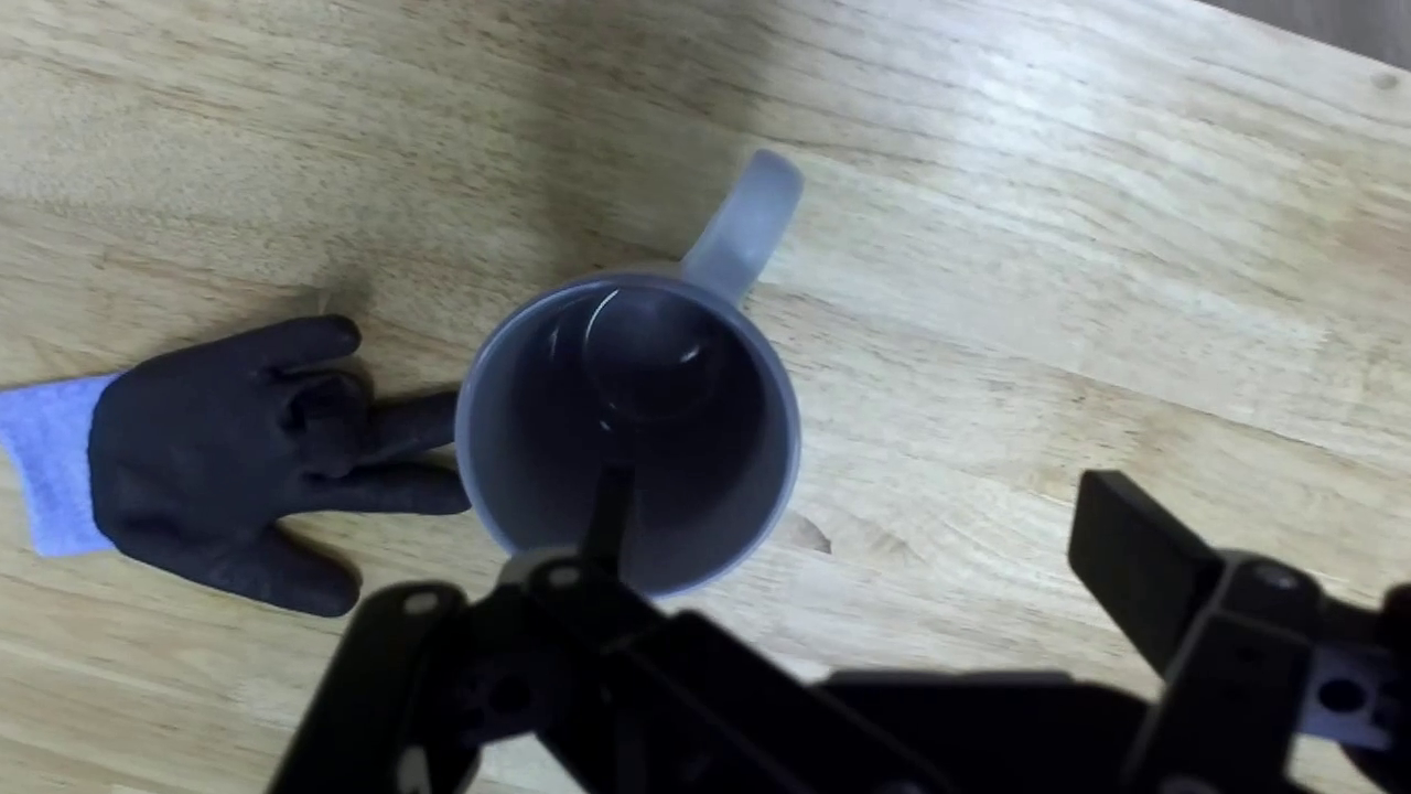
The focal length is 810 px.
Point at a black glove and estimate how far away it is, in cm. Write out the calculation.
Position in the image: (205, 451)
Edges: (91, 496), (423, 453)
Span in the image = sqrt((423 - 91)^2 + (496 - 453)^2) = 335 px
Actual span ≈ 13.2 cm
Distance = focal length * actual span / span in the image = 810 * 13.2 / 335 = 31.9 cm
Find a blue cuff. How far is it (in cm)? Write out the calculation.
Position in the image: (62, 463)
Edges: (60, 382), (60, 556)
Span in the image = 556 - 382 = 174 px
Actual span ≈ 7.5 cm
Distance = focal length * actual span / span in the image = 810 * 7.5 / 174 = 34.9 cm
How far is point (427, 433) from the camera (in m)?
0.318
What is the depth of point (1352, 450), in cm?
33.3
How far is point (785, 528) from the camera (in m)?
0.342
